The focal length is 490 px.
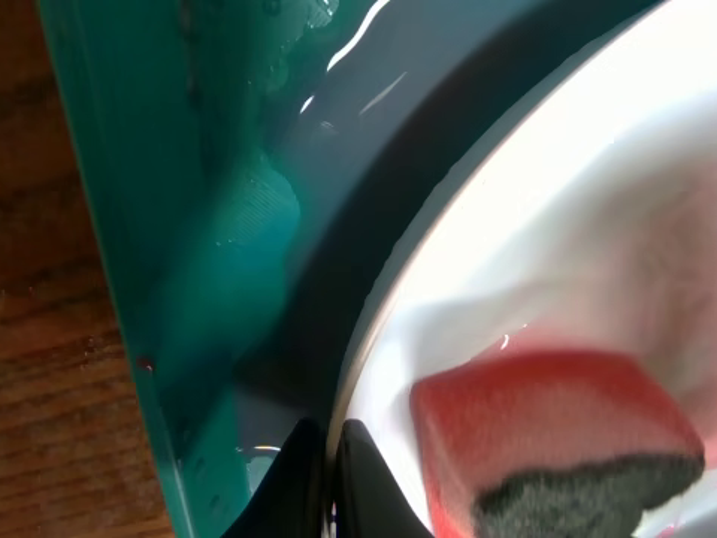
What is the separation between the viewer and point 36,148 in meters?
0.070

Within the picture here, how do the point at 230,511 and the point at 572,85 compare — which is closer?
the point at 572,85

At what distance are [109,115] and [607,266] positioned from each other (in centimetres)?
9.7

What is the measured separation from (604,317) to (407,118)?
2.59 inches

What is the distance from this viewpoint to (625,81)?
0.280 feet

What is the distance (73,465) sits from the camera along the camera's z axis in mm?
98

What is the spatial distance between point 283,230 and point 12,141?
4.3 cm

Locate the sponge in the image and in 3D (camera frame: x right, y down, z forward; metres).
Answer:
(551, 434), at (0.037, 0.032, 0.096)

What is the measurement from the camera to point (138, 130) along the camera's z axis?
2.70 inches

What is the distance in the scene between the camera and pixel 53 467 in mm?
97

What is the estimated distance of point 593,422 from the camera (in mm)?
100

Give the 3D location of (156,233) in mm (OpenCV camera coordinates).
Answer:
(-33, -6, 76)

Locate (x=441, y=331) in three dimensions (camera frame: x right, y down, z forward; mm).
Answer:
(16, 12, 98)

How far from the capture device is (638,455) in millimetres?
95

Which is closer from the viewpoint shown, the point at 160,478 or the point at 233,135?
the point at 233,135

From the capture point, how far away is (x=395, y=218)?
3.44 inches

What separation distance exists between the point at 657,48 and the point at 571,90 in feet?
0.052
